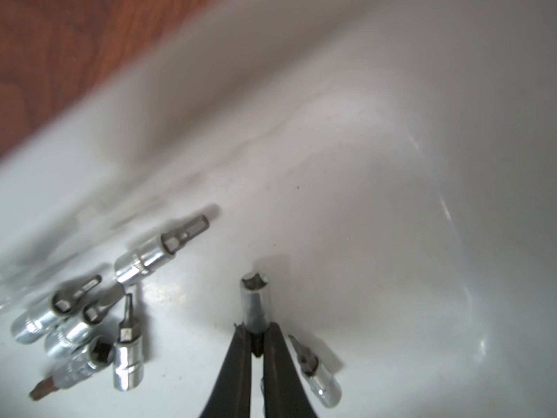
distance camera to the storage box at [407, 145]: 9 cm
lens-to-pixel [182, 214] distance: 8 cm
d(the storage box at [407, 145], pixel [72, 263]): 13 cm
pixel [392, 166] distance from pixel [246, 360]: 8 cm
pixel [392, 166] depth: 9 cm
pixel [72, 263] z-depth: 8 cm
